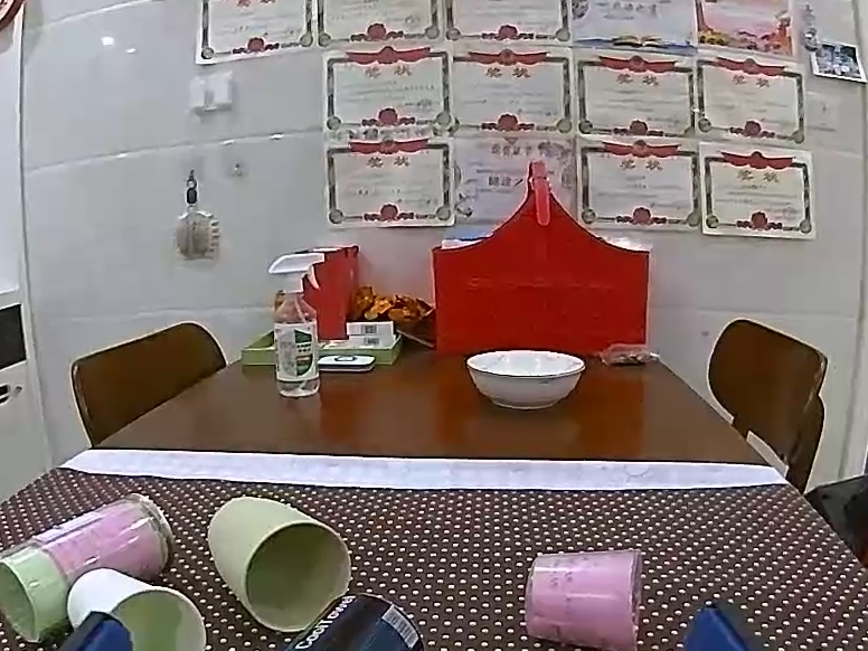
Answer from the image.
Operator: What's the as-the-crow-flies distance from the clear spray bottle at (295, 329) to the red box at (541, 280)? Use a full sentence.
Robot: Taking depth into account, the clear spray bottle at (295, 329) and the red box at (541, 280) are 0.50 m apart.
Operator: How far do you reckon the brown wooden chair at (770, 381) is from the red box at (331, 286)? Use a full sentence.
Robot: The straight-line distance between the brown wooden chair at (770, 381) and the red box at (331, 286) is 0.85 m.
